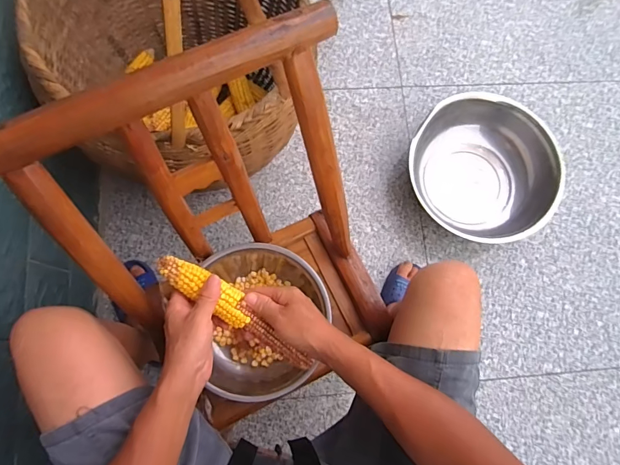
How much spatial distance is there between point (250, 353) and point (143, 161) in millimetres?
347

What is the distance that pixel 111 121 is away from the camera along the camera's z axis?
1.227 ft

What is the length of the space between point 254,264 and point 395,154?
0.587 metres

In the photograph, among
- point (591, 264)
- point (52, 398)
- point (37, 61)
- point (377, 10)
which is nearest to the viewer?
point (52, 398)

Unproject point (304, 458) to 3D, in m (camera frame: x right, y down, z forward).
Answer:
(-0.008, 0.303, 0.503)

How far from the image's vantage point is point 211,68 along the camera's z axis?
1.274 ft

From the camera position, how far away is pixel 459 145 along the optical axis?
1053 mm

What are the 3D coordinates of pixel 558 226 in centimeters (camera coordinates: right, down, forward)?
(66.3, -1.2, 106.0)

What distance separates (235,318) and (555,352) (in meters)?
0.873

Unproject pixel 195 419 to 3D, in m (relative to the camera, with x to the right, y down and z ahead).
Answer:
(-0.154, 0.251, 0.506)

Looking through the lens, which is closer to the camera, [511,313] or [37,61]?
[37,61]

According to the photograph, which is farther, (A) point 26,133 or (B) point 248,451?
(B) point 248,451

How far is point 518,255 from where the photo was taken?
1.025 meters

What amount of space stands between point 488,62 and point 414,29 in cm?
23.7

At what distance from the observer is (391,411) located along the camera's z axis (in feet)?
1.369

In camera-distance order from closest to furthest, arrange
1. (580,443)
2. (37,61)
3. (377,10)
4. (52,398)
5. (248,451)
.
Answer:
(52,398), (248,451), (37,61), (580,443), (377,10)

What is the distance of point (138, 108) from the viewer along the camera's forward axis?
0.376 metres

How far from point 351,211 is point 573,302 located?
613 millimetres

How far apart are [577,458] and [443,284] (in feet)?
2.517

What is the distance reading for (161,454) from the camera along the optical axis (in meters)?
0.395

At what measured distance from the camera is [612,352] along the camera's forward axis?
0.974 metres

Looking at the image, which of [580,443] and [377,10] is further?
[377,10]

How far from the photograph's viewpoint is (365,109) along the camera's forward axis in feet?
3.636
